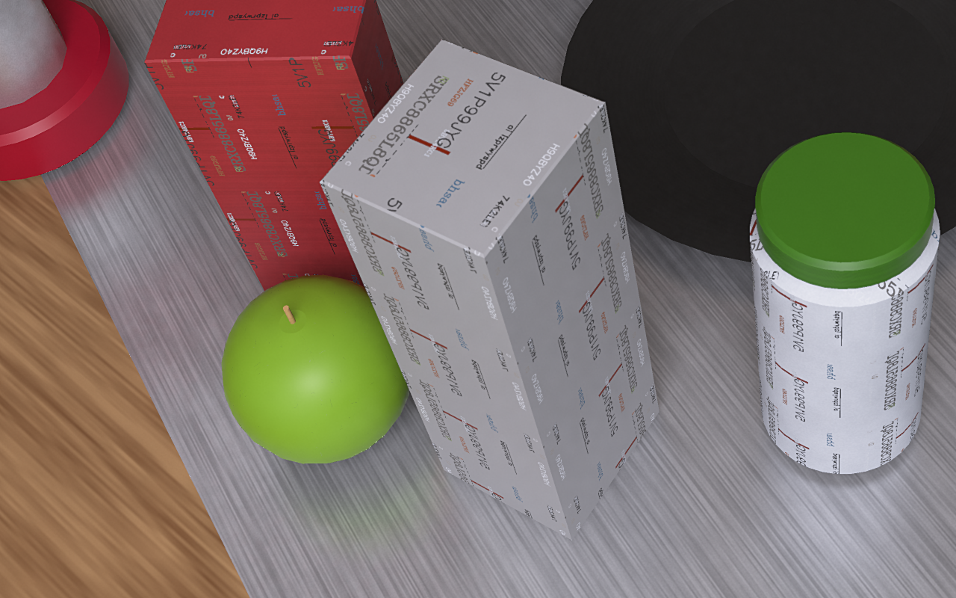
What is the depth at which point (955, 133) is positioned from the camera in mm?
707

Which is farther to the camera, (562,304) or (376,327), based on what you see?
(376,327)

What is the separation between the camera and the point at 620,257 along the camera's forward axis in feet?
1.832

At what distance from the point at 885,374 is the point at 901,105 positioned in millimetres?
211

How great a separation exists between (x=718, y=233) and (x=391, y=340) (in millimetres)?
189

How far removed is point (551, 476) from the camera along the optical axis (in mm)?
588

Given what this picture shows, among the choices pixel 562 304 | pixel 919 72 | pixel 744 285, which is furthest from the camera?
pixel 919 72

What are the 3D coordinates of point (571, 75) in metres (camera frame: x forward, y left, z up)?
(0.762, -0.047, 0.112)

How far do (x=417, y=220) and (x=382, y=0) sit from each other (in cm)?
38.6

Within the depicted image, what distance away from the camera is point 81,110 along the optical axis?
0.795m

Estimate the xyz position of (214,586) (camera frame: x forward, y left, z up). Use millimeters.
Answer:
(655, 114, -124)

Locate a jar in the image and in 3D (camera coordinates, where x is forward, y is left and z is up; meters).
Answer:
(843,298), at (0.523, -0.126, 0.000)

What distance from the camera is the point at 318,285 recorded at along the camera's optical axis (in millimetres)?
646

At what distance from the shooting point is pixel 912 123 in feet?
2.362

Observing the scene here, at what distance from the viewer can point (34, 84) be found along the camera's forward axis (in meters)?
0.794

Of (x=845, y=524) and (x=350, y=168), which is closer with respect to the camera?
(x=350, y=168)

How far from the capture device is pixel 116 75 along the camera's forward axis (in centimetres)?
81.8

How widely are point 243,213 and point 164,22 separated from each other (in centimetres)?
10.0
